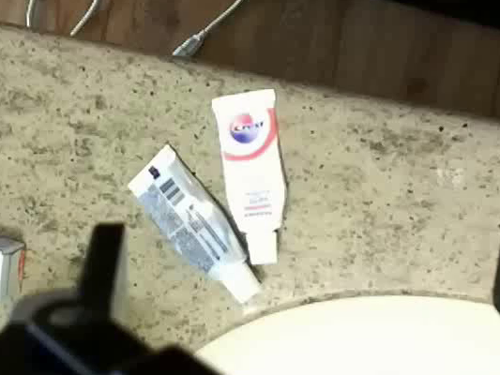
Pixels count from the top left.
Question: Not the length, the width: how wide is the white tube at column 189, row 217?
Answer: around 0.035m

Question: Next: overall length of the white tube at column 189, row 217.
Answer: around 0.101m

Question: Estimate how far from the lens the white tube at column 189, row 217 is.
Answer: around 0.416m

